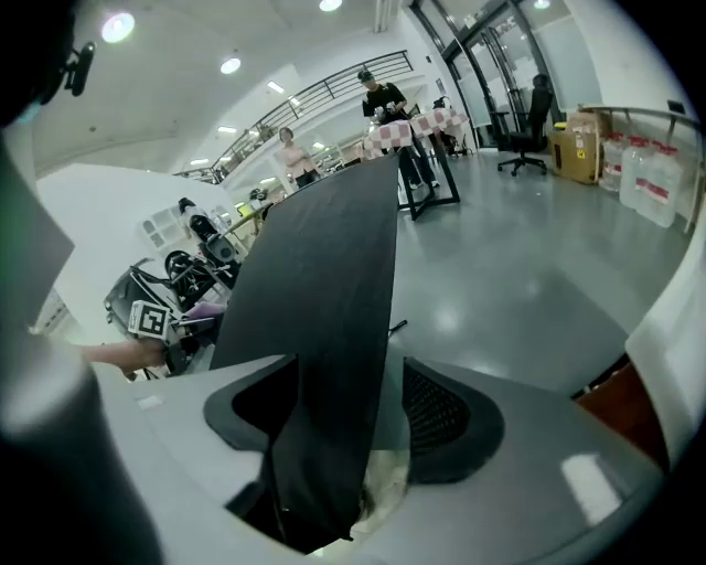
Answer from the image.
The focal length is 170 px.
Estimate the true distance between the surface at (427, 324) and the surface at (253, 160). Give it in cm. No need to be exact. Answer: 657 centimetres
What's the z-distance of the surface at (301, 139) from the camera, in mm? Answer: 4385 millimetres
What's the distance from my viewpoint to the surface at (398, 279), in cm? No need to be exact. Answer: 86 centimetres
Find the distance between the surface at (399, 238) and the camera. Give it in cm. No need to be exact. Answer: 121 centimetres
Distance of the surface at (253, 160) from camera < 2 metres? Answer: No
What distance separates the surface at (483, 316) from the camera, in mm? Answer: 500 millimetres
